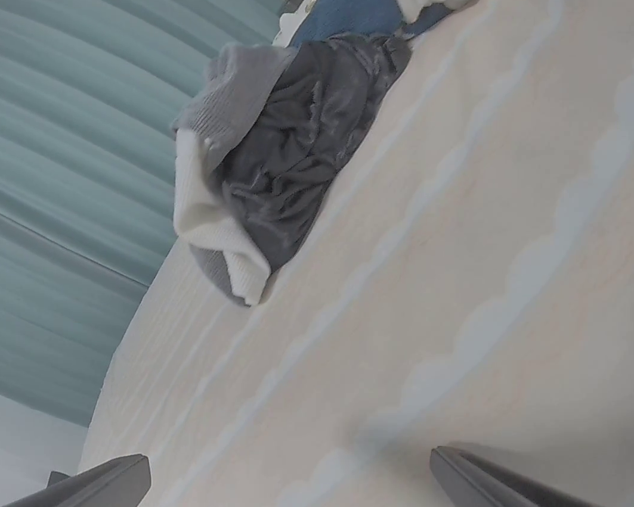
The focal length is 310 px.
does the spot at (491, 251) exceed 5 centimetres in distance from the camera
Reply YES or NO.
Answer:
YES
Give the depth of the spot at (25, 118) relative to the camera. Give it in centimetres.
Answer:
Its depth is about 106.0 centimetres.
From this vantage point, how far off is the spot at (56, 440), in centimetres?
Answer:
163.5 centimetres from the camera.
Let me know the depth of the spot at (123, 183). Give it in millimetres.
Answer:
Around 1363 millimetres.
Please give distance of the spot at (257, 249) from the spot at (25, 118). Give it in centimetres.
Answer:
Roughly 169.7 centimetres in a straight line.
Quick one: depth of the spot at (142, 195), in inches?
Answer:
Maybe 55.7 inches.
